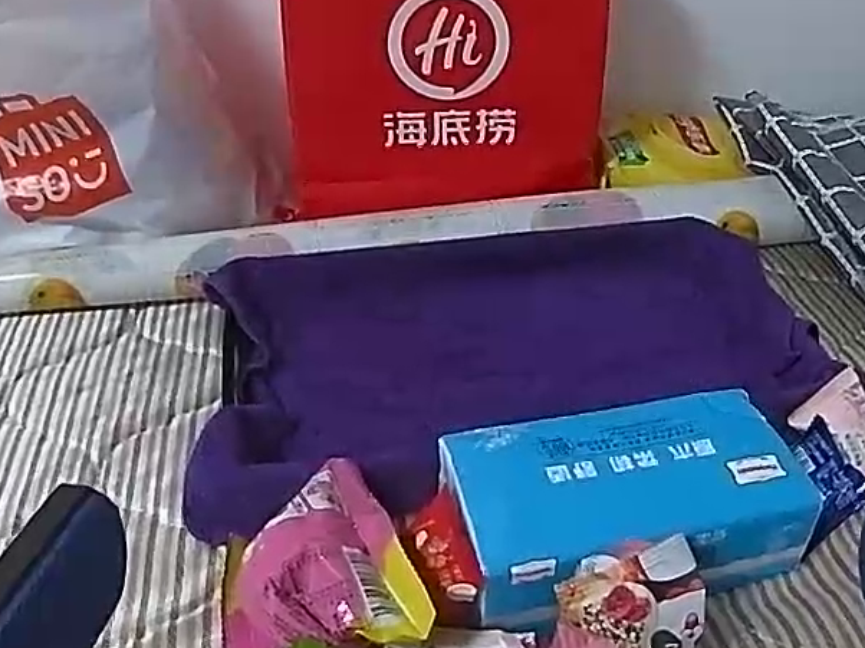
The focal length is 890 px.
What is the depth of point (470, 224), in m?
0.607
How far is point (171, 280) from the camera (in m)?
0.564
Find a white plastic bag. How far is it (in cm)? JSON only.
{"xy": [35, 76], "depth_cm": 49.7}
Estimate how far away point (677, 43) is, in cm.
75.4
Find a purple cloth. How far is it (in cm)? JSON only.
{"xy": [495, 334], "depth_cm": 55.3}
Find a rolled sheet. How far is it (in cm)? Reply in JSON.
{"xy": [354, 240], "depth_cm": 58.8}
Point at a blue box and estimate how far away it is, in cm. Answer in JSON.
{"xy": [627, 502], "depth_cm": 35.2}
